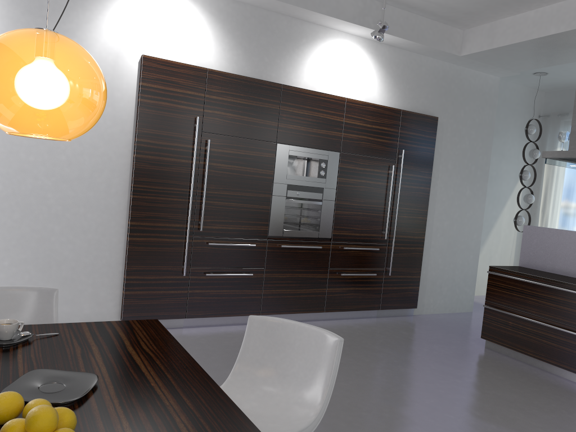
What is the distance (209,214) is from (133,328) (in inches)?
108

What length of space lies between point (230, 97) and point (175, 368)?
3.51 metres

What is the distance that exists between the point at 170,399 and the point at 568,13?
5.10 meters

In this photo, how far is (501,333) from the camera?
4981 mm

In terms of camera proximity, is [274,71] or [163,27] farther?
[274,71]

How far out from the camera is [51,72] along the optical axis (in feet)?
4.35

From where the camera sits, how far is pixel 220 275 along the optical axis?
490 cm

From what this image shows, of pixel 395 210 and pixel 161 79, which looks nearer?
pixel 161 79

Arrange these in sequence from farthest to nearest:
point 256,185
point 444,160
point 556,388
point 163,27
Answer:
point 444,160, point 256,185, point 163,27, point 556,388

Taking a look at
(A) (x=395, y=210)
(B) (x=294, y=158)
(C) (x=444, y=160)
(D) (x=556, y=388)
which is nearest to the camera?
(D) (x=556, y=388)

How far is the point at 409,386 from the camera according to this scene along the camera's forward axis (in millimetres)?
3908

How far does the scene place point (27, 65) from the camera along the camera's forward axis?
1.30m

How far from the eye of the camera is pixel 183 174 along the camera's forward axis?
184 inches

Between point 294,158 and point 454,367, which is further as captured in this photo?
point 294,158

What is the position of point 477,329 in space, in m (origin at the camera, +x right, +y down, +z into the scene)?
(2.24, 1.35, 5.90)

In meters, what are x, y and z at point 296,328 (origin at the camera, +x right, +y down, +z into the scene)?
(0.04, 0.54, 2.40)

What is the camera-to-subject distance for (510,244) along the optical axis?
8451 mm

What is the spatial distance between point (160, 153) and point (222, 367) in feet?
6.49

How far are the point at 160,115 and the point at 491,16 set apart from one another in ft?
12.0

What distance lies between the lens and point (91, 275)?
14.5ft

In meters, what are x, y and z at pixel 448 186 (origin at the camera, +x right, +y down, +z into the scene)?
(2.06, -0.38, 6.42)

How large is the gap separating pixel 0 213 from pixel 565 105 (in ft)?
27.0

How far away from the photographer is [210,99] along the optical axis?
15.5ft
